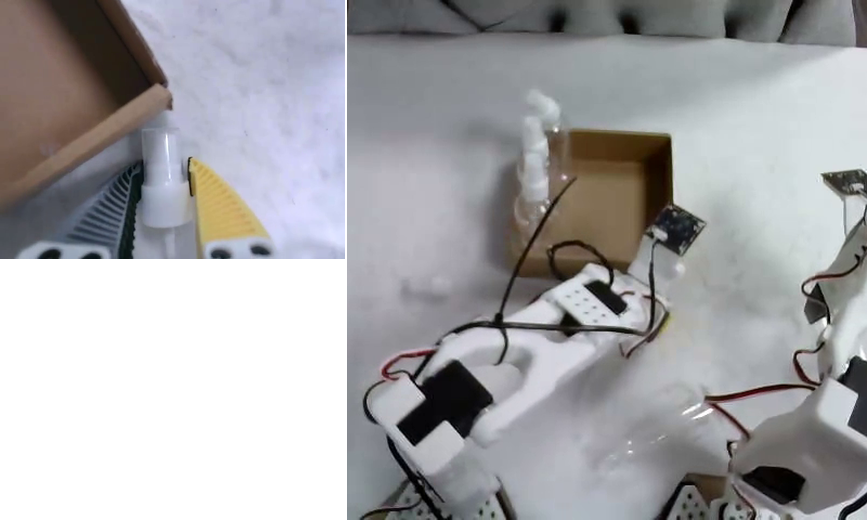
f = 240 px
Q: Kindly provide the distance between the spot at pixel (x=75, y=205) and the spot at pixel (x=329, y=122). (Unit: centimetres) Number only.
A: 13.9
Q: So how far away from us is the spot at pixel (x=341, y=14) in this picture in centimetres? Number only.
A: 13.2
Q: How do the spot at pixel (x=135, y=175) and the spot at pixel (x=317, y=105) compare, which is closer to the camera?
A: spot at pixel (x=135, y=175)
